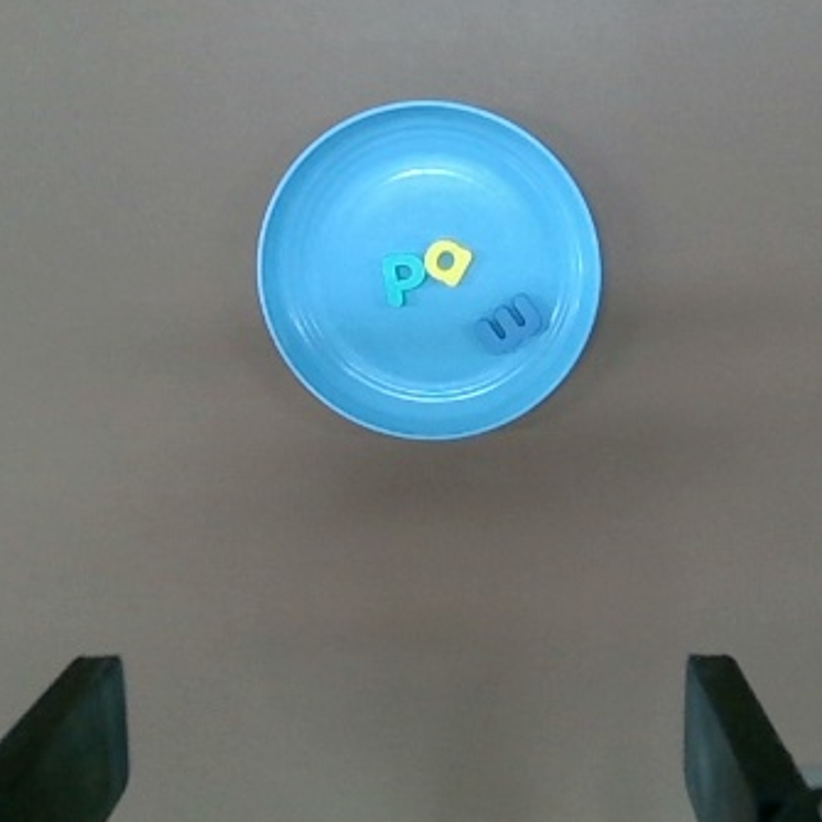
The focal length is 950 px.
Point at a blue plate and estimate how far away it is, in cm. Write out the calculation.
Position in the image: (386, 369)
Edge pixels: (307, 149), (551, 393)
Span in pixels = √((551 - 307)² + (393 - 149)²) = 345 px
Physical span ≈ 19.9 cm
Distance from the camera = focal length · physical span / span in pixels = 950 · 19.9 / 345 = 54.8 cm
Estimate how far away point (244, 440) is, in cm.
59.7
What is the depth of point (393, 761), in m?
0.642
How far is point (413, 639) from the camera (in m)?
0.622
